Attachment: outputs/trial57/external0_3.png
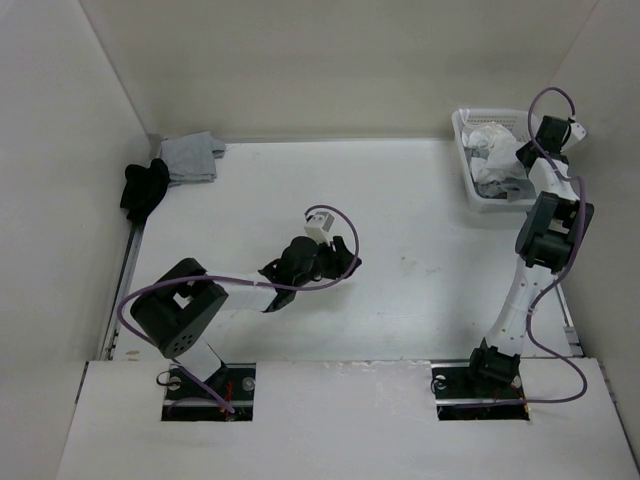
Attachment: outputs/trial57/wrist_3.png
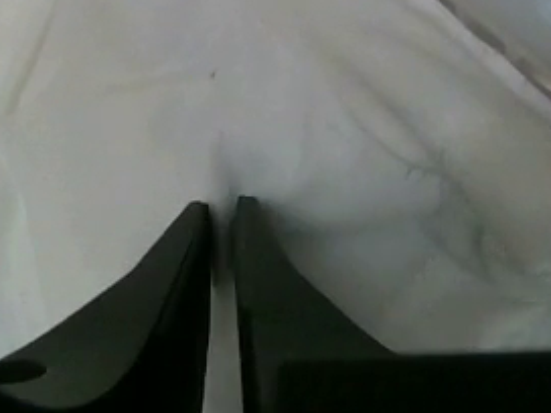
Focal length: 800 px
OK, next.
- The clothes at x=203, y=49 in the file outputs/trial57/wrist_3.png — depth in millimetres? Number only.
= 156
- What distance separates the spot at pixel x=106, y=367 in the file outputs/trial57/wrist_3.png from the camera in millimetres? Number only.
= 78
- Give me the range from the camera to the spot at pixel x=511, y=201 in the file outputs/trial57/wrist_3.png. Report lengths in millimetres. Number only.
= 125
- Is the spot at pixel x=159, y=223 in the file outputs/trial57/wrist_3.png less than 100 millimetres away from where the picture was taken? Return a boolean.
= false
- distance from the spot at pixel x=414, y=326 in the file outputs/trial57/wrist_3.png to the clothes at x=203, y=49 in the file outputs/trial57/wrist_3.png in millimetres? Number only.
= 66
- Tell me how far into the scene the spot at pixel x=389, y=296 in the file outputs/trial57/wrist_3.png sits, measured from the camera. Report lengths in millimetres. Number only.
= 135
